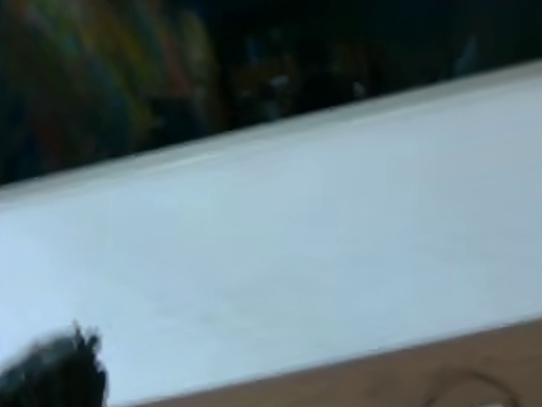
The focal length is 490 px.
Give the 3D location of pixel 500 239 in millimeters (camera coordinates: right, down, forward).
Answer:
(341, 54, 702)

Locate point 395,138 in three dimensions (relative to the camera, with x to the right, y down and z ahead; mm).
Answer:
(177, -91, 681)

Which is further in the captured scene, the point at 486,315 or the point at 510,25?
the point at 486,315

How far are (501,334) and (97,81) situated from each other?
2.305 ft

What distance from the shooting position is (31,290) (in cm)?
78.4

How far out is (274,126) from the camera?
0.705 m

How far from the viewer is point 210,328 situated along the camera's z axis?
0.773m

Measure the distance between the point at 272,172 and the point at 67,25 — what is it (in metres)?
0.361

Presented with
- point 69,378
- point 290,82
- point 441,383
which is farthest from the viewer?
point 290,82

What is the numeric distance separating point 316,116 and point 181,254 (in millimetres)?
284

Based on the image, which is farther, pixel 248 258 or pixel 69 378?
pixel 248 258

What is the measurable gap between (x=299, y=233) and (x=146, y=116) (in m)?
0.283

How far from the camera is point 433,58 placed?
2.227ft

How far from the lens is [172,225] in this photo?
2.425 feet

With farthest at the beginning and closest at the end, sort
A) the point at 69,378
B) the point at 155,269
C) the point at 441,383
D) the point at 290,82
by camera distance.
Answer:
1. the point at 155,269
2. the point at 290,82
3. the point at 441,383
4. the point at 69,378

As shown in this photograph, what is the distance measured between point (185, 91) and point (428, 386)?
0.534 m

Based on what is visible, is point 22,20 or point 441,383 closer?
point 441,383

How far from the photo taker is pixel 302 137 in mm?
693

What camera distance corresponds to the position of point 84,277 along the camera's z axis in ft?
2.528

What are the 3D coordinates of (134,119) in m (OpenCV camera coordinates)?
(-0.198, -0.125, 0.746)

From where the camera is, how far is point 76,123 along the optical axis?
29.79 inches

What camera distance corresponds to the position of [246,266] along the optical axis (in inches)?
29.30

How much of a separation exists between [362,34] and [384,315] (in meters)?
0.418
